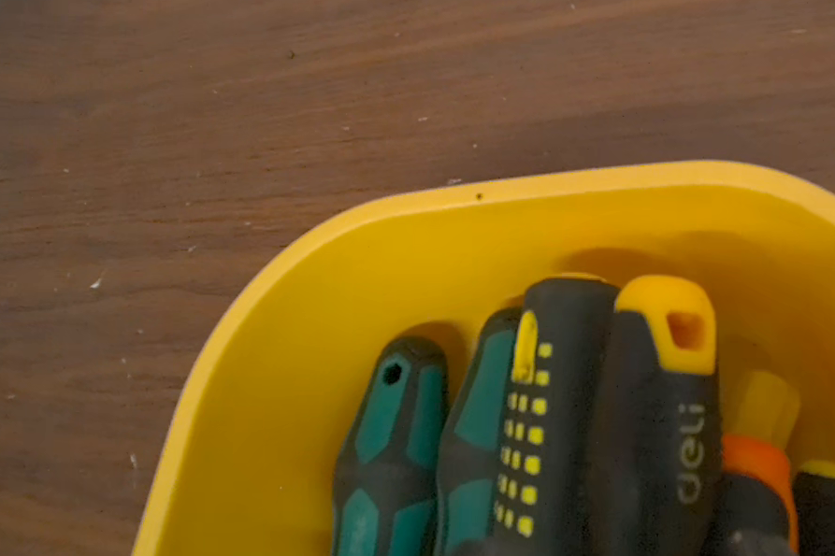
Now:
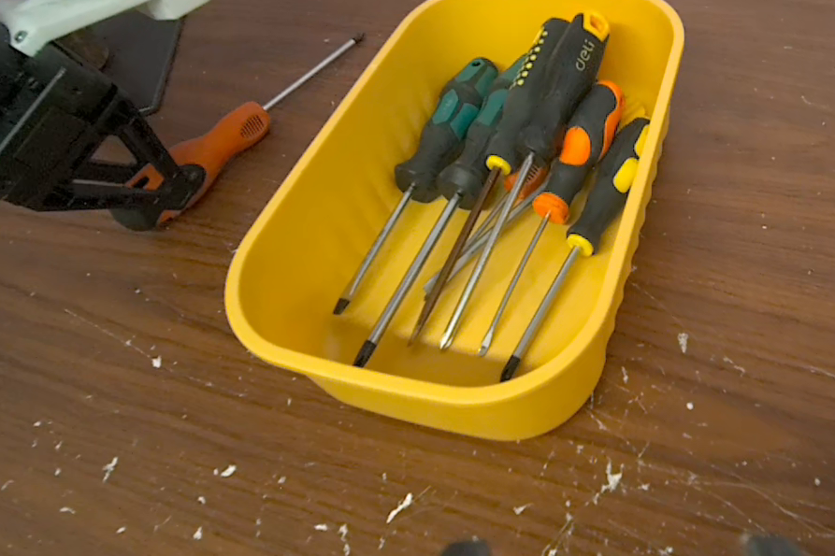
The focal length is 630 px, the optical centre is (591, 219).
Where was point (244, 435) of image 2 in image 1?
out of view
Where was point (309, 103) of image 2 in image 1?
[89, 455]
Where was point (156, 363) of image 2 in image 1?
out of view
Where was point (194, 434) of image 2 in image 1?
out of view
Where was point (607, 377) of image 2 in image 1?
out of view
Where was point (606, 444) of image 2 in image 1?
out of view
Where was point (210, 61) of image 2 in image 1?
out of view
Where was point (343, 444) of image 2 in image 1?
out of view
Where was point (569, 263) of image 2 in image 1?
out of view
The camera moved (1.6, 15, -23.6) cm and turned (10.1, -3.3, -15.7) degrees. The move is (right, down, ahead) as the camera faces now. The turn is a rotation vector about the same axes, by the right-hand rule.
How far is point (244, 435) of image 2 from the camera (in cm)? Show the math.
In image 1: out of view, so can't triangulate
Estimated depth ≈ 30.0 cm
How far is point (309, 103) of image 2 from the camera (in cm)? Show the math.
In image 1: (89, 455)
Lens distortion: small, but non-square pixels can throw off triangulation
Estimated depth ≈ 46.4 cm
